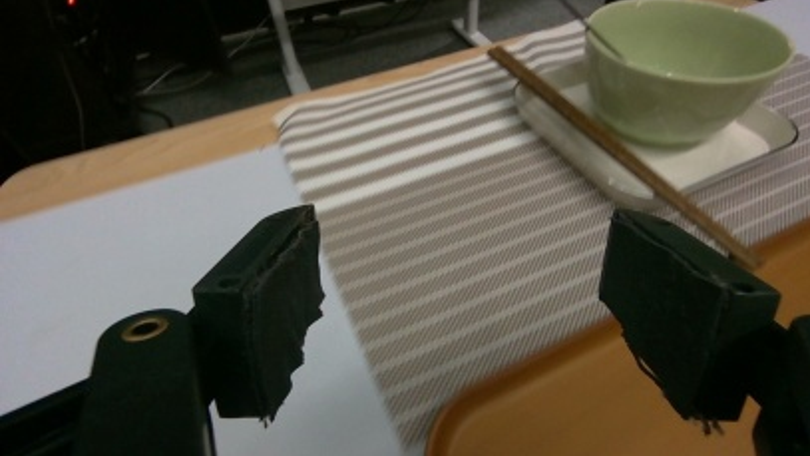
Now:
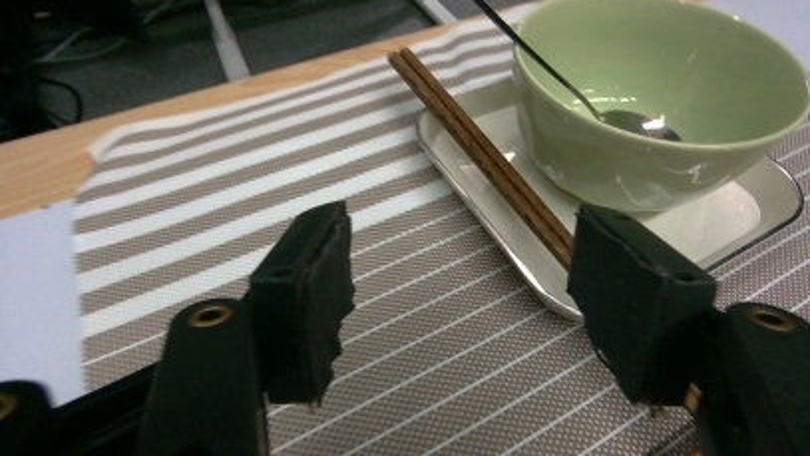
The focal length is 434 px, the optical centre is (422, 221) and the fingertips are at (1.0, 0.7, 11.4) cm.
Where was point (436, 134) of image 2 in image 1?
[528, 99]
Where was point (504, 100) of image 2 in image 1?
[574, 79]
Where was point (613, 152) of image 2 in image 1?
[658, 93]
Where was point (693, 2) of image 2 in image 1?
[708, 3]
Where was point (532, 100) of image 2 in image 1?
[601, 63]
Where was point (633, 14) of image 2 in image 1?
[667, 15]
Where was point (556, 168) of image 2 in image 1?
[617, 116]
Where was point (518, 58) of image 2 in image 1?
[590, 39]
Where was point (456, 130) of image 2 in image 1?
[544, 94]
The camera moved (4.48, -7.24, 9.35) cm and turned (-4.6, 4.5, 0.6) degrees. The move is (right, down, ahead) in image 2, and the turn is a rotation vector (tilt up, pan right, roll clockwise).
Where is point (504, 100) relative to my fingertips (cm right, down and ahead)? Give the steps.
Match in image 1: (574, 79)
Lens distortion: small
Corrected for the turn = (574, 79) rotated by (4.6, -4.5, -0.6) degrees = (539, 42)
Shift in y = 42 - 100 = -58 px
Pixels from centre = 42 - 221 = -179 px
Depth = (focal length · move down - pixels from centre · move ahead) / shift = (434 · (-7.24) - (-179) · 9.35) / (-58) = (-3142.16 - (-1673.65)) / (-58) = -1468.51 / (-58) = 25.3 cm
Right of the camera = (x - centre x) · depth / focal length = (504 - 422) · 25.3 / 434 = 4.8 cm
Down from the camera = (y - centre y) · depth / focal length = (100 - 221) · 25.3 / 434 = -7.1 cm
From the fingertips = (right, down, depth) - fingertips = (4.8, -7.1, 25.3) - (1.0, 0.7, 11.4) = (3.8, -7.8, 13.9) cm
Is that point where the fingertips would close? no
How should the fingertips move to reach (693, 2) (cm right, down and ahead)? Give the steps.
Match in image 1: (708, 3)
Lens distortion: small
Corrected for the turn = (708, 3) rotated by (4.6, -4.5, -0.6) degrees = (670, -34)
Shift in y = -34 - 2 = -36 px
Pixels from centre = -34 - 221 = -255 px
Depth = (focal length · move down - pixels from centre · move ahead) / shift = (434 · (-7.24) - (-255) · 9.35) / (-36) = (-3142.16 - (-2384.25)) / (-36) = -757.91 / (-36) = 21.1 cm
Right of the camera ≈ 13.4 cm
Down from the camera ≈ -10.8 cm
From the fingertips = (right, down, depth) - fingertips = (13.4, -10.8, 21.1) - (1.0, 0.7, 11.4) = (12.4, -11.5, 9.7) cm
Is that point where the fingertips would close? no
